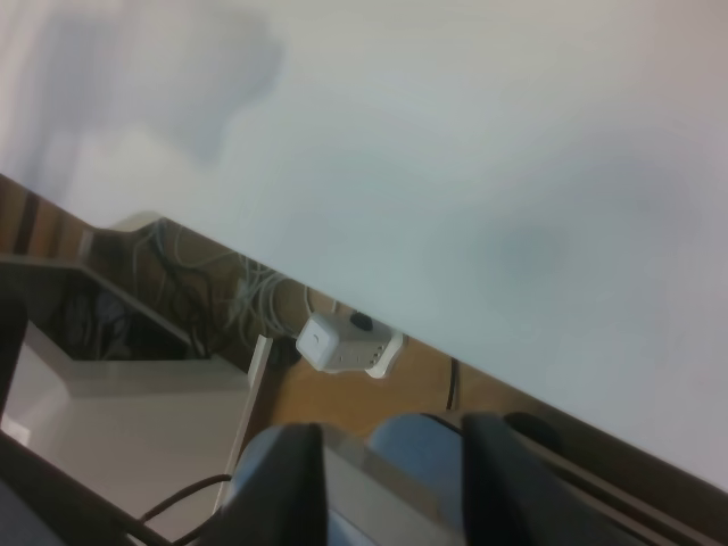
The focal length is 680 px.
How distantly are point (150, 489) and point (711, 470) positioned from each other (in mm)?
823

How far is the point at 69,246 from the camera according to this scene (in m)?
1.575

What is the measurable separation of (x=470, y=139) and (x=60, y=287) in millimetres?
1058

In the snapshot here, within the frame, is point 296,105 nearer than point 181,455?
Yes

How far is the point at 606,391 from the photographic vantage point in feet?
0.804

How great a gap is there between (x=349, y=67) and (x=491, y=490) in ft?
0.933

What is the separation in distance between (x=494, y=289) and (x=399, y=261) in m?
0.050

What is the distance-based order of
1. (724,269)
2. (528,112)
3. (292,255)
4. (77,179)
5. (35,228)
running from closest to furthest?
(724,269) < (528,112) < (292,255) < (77,179) < (35,228)

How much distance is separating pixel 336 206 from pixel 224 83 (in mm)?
130

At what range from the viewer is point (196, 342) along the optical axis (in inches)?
47.13

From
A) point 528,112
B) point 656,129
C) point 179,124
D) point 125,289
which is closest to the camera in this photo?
point 656,129

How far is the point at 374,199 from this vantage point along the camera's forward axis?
32.7 centimetres

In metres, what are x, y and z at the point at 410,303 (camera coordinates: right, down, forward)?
(0.022, 0.011, 0.305)

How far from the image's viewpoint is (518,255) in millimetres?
275

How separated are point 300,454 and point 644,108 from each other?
204 millimetres

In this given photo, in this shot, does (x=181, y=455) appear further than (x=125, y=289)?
No

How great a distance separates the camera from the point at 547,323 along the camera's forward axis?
0.263 meters

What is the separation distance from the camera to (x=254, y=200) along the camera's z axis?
15.04 inches

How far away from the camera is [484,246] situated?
28.5 centimetres

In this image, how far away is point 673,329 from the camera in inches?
9.22

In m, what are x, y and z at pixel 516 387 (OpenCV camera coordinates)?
(0.060, 0.043, 0.267)

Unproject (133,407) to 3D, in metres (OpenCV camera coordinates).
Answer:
(-0.287, 0.164, 0.869)

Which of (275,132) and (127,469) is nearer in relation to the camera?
(275,132)
